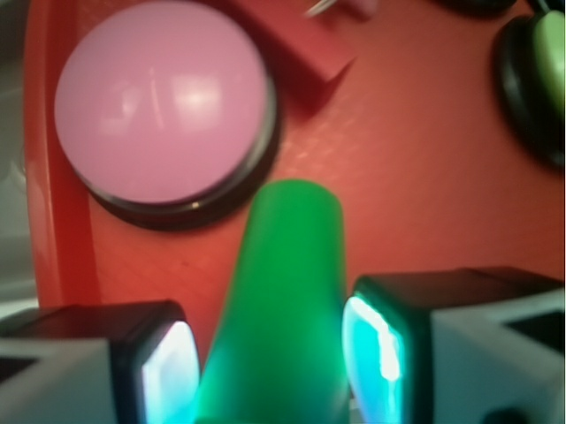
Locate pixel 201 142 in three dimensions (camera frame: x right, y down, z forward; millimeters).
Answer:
(-23, -25, 97)

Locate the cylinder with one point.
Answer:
(278,310)

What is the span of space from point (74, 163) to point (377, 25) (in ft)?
0.49

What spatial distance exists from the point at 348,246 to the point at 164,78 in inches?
3.91

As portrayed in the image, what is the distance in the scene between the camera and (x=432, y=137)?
13.5 cm

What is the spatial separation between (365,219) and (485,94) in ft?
0.30

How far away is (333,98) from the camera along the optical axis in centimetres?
13.5

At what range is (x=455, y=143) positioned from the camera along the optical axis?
0.14 m

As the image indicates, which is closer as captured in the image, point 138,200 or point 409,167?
point 138,200

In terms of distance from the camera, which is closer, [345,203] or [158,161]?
[158,161]

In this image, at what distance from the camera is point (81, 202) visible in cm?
12.3

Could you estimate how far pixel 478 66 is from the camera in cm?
13.8

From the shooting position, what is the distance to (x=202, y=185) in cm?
9.8

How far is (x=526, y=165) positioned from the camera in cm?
13.6

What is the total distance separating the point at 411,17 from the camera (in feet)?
0.46

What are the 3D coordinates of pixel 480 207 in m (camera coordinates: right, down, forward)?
(0.101, -0.004, 0.134)

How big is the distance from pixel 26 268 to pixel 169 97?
10.6cm
